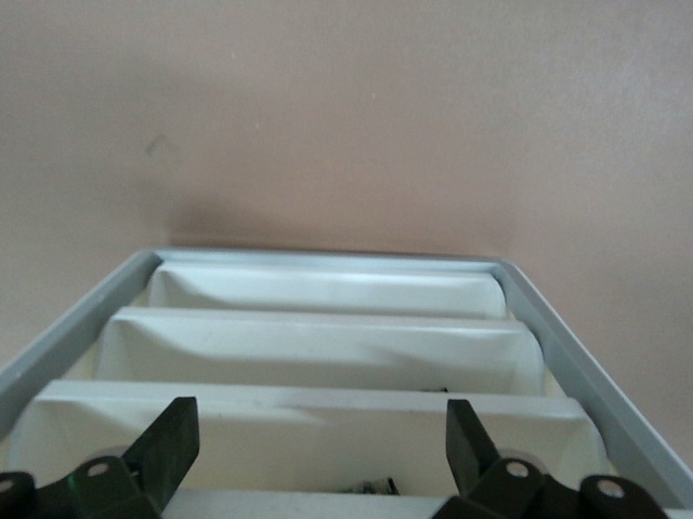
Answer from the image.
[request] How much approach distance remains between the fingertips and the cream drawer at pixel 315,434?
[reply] approximately 2.9 centimeters
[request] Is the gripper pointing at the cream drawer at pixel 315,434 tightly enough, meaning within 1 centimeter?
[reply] no
